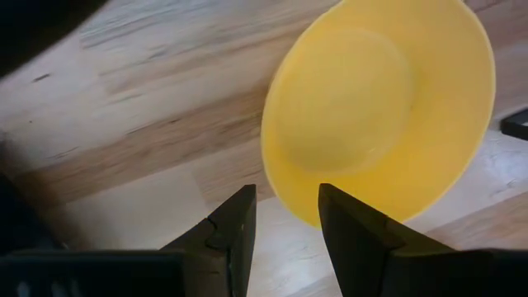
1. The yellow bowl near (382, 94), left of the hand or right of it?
right
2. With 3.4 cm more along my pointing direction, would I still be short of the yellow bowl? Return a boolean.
true
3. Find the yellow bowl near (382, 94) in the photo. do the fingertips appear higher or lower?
lower
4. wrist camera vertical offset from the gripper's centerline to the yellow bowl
up 3.3 cm
